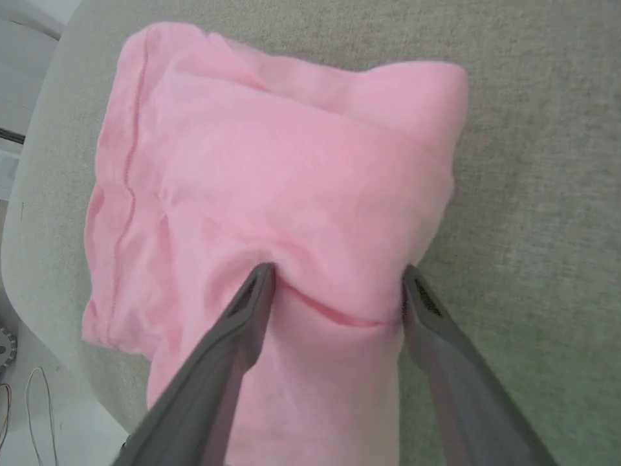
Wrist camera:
Of the surface at (521, 26) and the surface at (492, 396), the one nearer the lens is the surface at (492, 396).
Comparing how far the surface at (306, 44) and the surface at (574, 264) are from the camera, the farther is the surface at (306, 44).
The surface at (563, 153) lies at roughly 10 centimeters from the camera.
The 3D distance between the surface at (306, 44) and the surface at (492, 396) comes to 18 centimeters.
From the surface at (521, 26) to the surface at (573, 361) it is 12 centimeters.
In the real scene, the surface at (563, 153) and the surface at (590, 177) are separated by 1 centimeter, point to point.
